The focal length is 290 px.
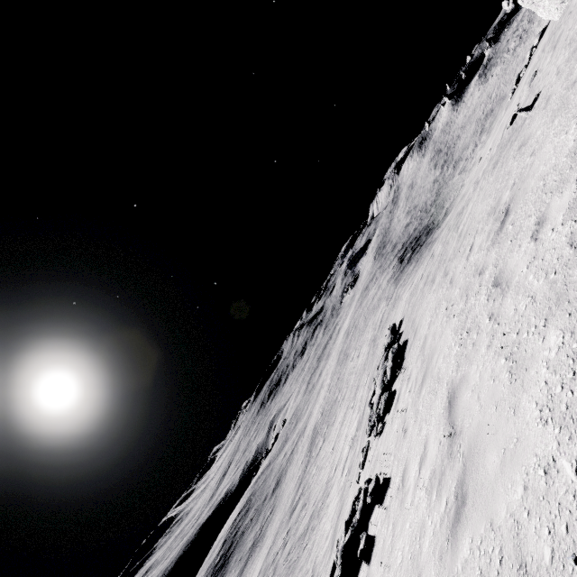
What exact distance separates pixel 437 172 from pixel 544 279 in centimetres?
8023

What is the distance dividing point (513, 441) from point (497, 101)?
67.0m

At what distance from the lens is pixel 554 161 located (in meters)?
4.95

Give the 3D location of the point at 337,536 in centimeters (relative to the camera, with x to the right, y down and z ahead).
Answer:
(271, 1372, 1594)

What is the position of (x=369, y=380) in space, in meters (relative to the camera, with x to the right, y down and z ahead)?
(6.75, 7.73, 24.14)

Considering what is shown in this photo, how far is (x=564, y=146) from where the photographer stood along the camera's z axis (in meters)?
4.82

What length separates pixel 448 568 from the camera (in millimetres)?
2980

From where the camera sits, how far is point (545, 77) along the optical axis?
30.9ft

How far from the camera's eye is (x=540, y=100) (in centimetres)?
844

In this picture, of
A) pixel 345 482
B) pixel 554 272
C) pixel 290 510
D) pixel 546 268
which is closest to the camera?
pixel 554 272

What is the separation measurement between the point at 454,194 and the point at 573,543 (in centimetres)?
4646

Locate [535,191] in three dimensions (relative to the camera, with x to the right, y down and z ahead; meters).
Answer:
(4.47, -1.75, 5.21)

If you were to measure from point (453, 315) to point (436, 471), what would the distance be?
150 inches

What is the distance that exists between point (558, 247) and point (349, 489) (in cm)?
1879

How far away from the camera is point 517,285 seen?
419cm

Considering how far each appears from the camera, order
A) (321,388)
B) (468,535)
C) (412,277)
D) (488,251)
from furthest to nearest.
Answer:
(321,388) > (412,277) > (488,251) > (468,535)

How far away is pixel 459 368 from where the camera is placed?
4.99 metres

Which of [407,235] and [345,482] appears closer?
[345,482]

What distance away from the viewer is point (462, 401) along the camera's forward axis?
168 inches

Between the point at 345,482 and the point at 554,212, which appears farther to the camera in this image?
the point at 345,482

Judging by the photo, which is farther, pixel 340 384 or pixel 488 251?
pixel 340 384

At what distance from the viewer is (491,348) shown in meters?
4.05

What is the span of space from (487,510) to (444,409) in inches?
94.2
